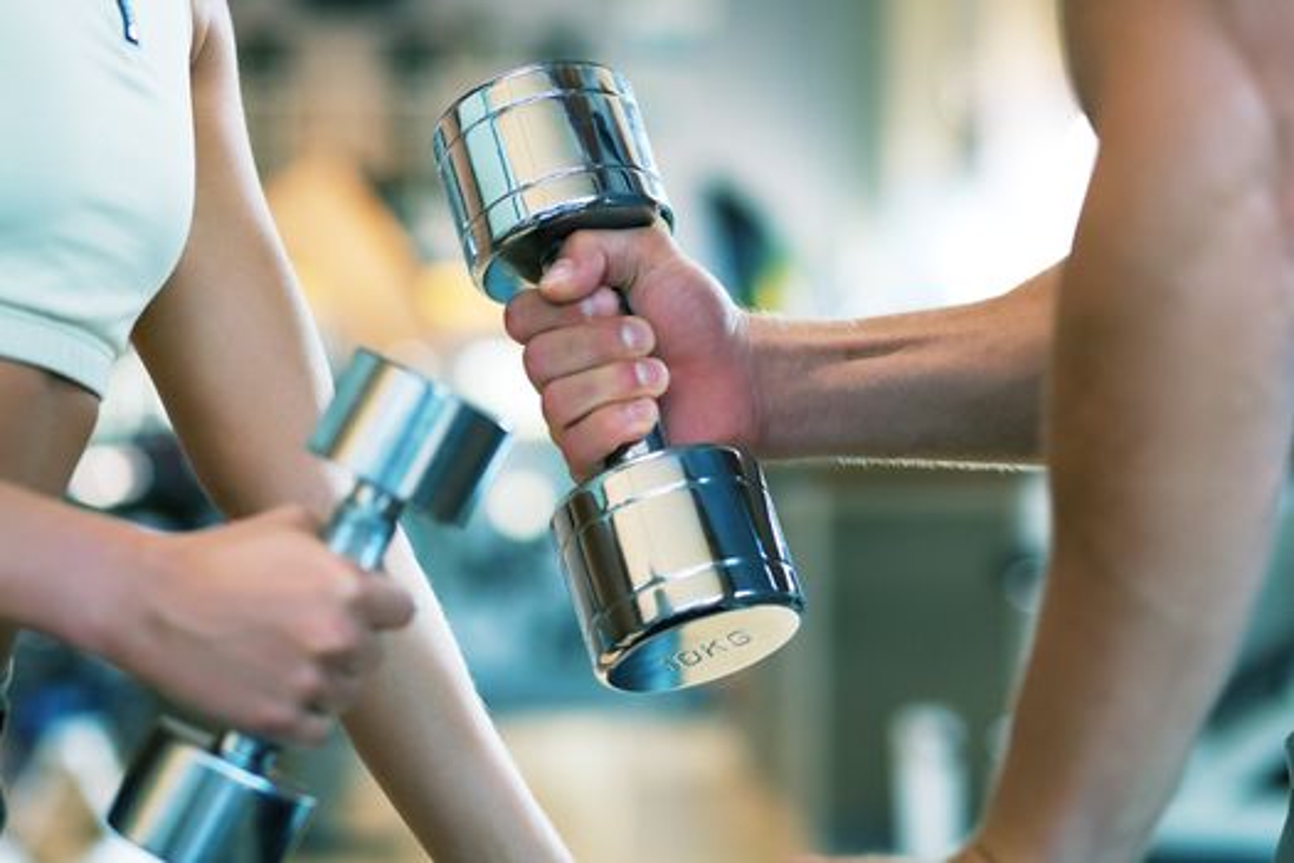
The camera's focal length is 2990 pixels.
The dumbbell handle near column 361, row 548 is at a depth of 1.16 m.
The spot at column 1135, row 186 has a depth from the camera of 1.21 m.
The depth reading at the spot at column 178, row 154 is 1.49 m.
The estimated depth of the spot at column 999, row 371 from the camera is 1.73 m.
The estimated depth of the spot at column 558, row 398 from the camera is 1.65 m.
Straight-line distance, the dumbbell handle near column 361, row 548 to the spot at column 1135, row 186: 0.35 m.
